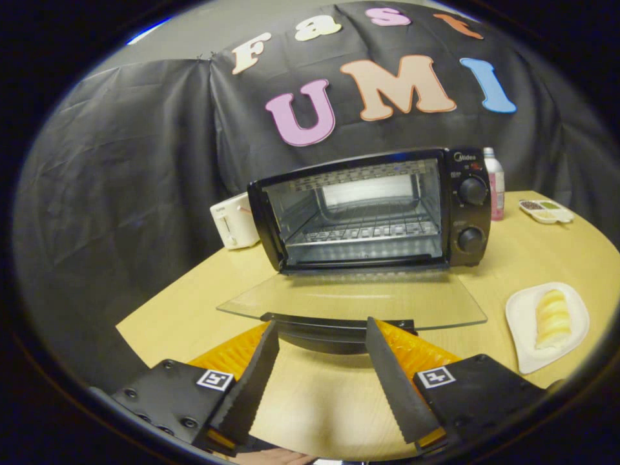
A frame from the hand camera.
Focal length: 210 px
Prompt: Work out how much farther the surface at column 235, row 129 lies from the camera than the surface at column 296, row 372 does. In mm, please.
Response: Measured from the camera, the surface at column 235, row 129 sits behind the surface at column 296, row 372 by 686 mm.

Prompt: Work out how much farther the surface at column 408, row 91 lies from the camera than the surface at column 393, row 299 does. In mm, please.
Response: Measured from the camera, the surface at column 408, row 91 sits behind the surface at column 393, row 299 by 273 mm.

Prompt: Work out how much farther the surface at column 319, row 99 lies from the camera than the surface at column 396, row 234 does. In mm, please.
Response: Measured from the camera, the surface at column 319, row 99 sits behind the surface at column 396, row 234 by 334 mm.

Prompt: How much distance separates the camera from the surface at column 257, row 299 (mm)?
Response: The picture puts the surface at column 257, row 299 at a depth of 340 mm.

